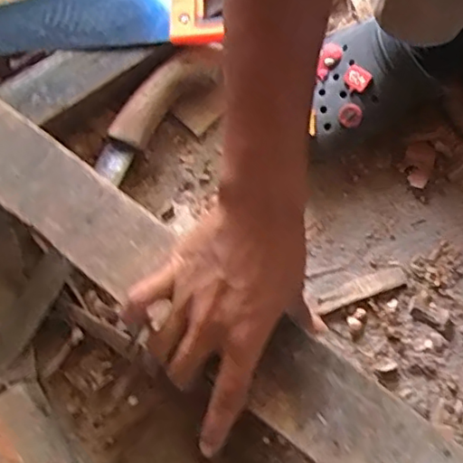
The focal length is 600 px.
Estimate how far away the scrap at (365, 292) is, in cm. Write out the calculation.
Edges: (314, 307), (405, 272)
Physical span ≈ 8.7 cm
Span in the image = √((405 - 314)² + (307 - 272)²) = 97 px
Depth = focal length · physical span / span in the image = 600 · 8.7 / 97 = 53.8 cm
